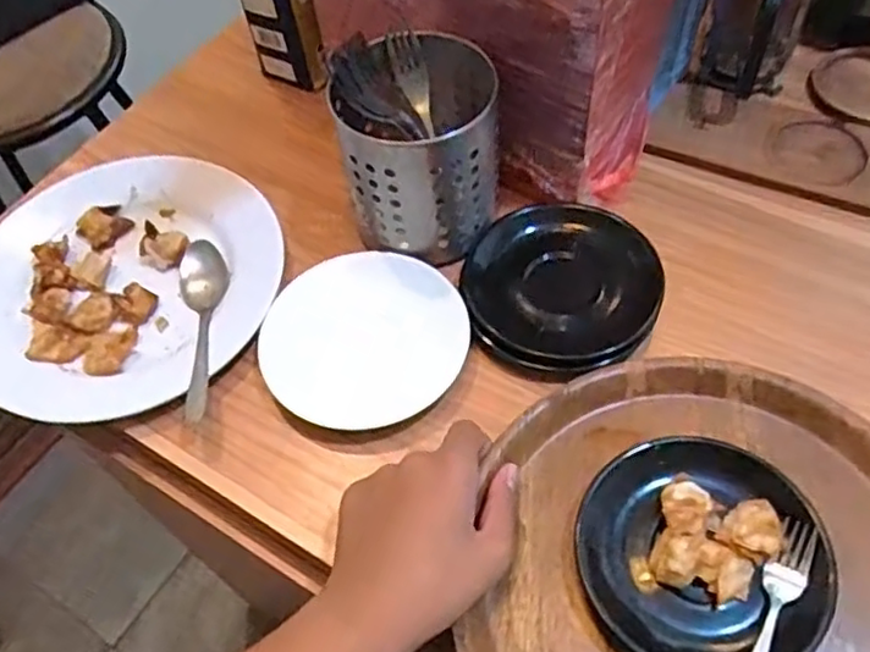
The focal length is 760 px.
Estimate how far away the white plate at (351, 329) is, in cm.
54.4
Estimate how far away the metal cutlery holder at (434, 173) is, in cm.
56.9
